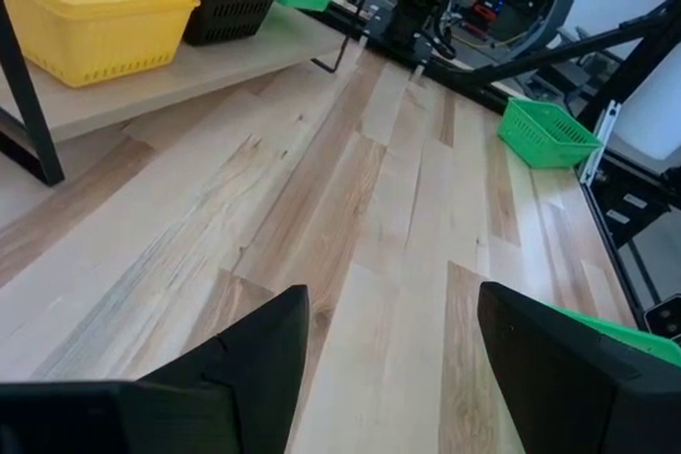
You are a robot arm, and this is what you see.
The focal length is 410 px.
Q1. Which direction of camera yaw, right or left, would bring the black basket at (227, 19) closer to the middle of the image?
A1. left

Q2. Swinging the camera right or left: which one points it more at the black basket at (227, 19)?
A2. left

